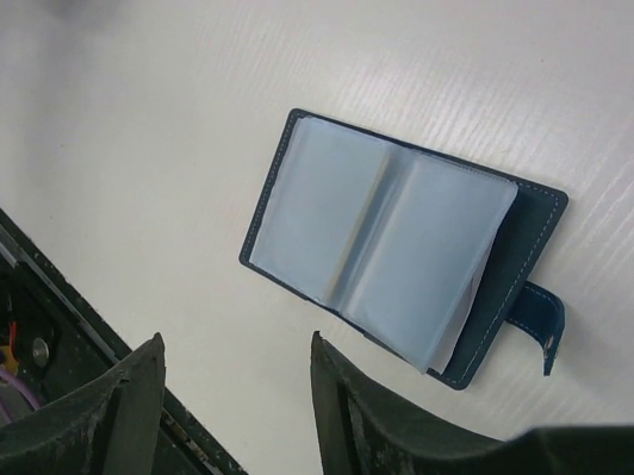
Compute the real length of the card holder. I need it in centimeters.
15.6 cm
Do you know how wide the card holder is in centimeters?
9.8 cm
